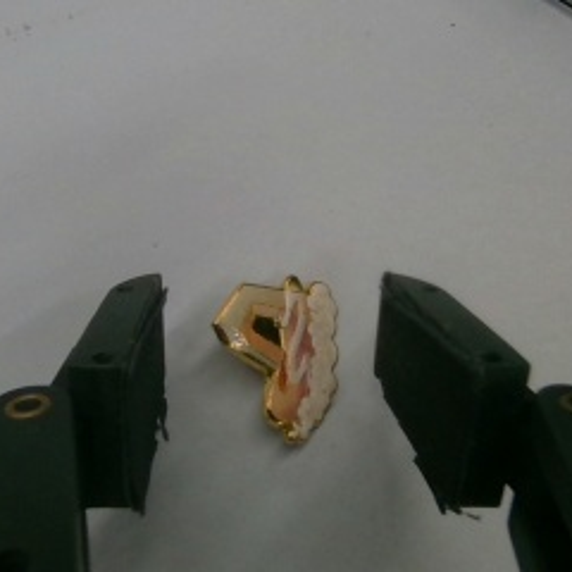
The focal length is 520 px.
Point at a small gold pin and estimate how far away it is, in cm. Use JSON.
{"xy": [275, 322], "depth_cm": 11.5}
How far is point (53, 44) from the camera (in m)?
0.167
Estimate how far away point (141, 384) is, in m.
0.078
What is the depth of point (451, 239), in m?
0.140
